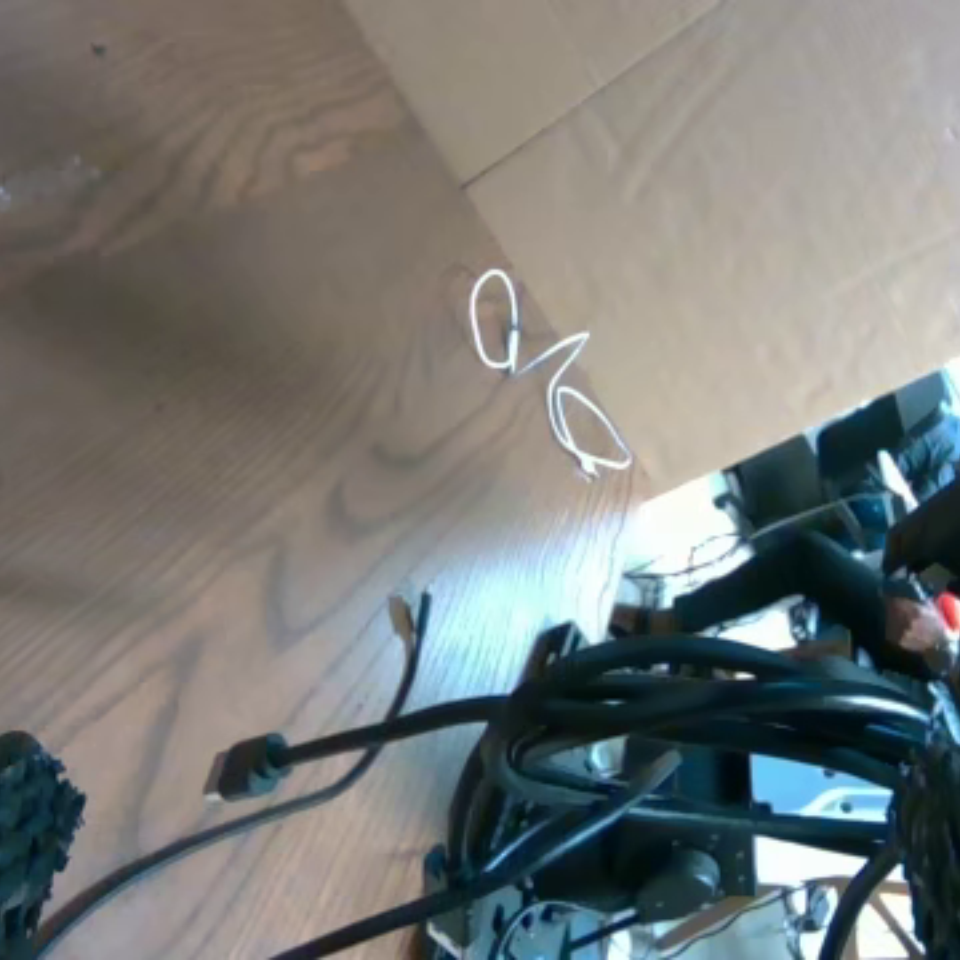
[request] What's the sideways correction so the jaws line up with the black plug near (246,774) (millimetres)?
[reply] 107 to the left
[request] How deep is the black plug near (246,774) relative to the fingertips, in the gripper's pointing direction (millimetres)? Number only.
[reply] 220
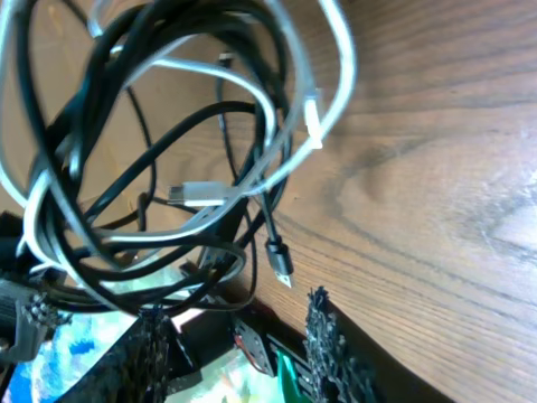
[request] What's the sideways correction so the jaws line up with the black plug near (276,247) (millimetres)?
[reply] 28 to the right
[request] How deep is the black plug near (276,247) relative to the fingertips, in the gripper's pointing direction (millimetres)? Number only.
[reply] 94
